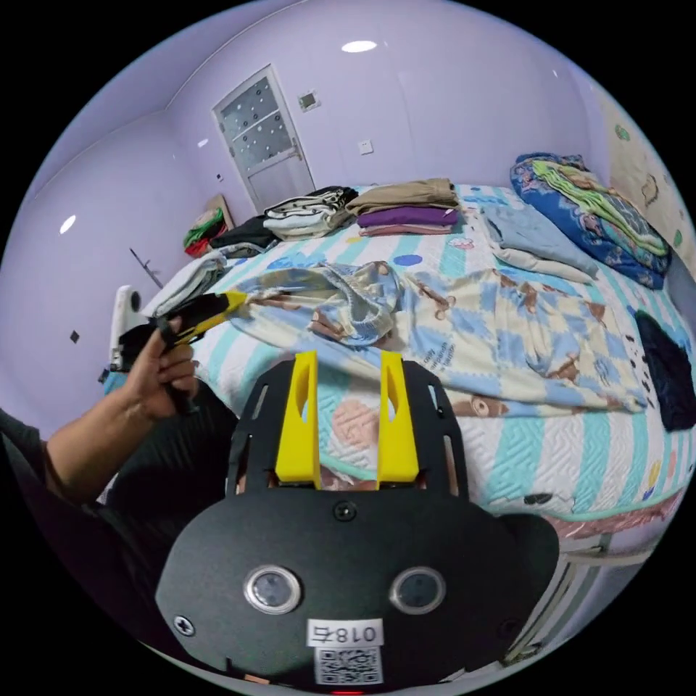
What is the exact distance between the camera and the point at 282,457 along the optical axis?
0.063 m

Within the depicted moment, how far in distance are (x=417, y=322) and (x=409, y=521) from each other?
0.284 meters

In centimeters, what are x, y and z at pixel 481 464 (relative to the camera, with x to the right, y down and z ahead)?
(14.5, 12.1, 18.2)

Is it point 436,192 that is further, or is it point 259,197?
point 259,197

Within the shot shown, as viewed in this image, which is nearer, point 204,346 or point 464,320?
point 464,320

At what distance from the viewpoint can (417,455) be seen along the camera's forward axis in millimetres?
64

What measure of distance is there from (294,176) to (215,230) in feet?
3.949

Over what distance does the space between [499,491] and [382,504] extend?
22.4 cm

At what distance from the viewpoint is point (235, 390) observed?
361 mm

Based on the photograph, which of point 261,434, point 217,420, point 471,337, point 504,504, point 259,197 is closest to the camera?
point 261,434

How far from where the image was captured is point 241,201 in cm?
171.8

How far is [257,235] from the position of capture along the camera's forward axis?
2.419 feet

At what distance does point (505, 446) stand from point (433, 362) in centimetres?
13.6

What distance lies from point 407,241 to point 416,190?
0.208 metres

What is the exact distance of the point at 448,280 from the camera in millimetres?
319

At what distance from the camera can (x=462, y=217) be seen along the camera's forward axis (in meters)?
0.557

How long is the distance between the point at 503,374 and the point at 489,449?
93 mm

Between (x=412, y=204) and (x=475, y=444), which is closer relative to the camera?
(x=475, y=444)

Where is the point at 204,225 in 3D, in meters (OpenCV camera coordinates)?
(-1.703, -1.503, 1.717)

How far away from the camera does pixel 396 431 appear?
0.238 feet

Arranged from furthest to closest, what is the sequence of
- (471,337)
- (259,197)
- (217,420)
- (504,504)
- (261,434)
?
(259,197), (217,420), (471,337), (504,504), (261,434)

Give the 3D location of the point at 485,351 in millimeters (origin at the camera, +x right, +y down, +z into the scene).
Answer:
(179, -6, 239)

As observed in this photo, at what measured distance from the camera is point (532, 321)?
0.248 metres
